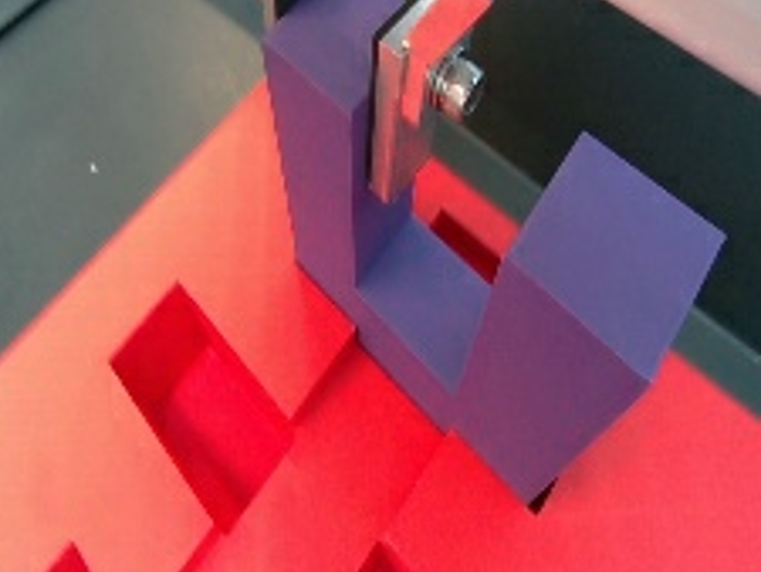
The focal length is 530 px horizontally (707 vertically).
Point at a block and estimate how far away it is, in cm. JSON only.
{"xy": [586, 309], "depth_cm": 9.8}
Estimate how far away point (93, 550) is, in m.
0.17
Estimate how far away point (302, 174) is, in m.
0.15
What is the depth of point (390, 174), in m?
0.14
